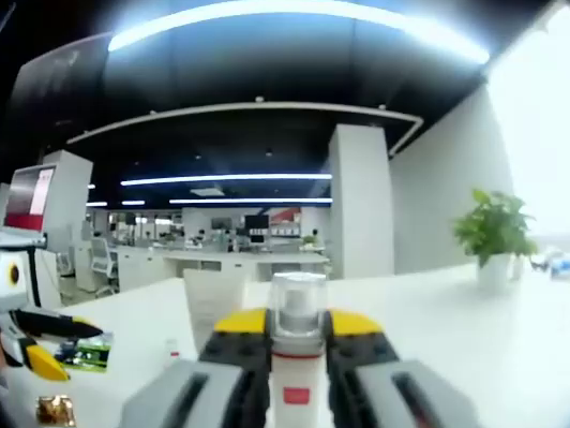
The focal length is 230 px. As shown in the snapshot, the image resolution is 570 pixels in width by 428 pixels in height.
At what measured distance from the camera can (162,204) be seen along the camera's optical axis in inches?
190.93

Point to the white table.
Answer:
[471, 356]

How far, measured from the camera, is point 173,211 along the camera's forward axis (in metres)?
4.821

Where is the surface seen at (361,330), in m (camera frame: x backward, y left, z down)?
(-0.085, -0.033, 0.052)

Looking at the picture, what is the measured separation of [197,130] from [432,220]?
12.864ft

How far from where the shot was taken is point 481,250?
51.1 centimetres

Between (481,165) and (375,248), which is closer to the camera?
(481,165)

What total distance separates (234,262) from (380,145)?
8.727ft

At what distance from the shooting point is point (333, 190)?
11.348 feet

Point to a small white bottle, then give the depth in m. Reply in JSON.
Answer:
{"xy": [297, 372], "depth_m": 0.093}

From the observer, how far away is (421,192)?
10.149 feet

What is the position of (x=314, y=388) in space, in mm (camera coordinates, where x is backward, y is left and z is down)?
(-92, -14, 93)

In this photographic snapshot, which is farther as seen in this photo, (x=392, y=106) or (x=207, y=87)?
(x=392, y=106)

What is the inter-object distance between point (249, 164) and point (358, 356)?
491.6 centimetres

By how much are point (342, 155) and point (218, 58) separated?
2108 millimetres

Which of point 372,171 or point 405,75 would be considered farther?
point 372,171

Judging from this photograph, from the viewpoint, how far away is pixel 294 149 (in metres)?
4.127

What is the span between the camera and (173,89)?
235.0 cm

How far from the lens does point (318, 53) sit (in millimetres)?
1921
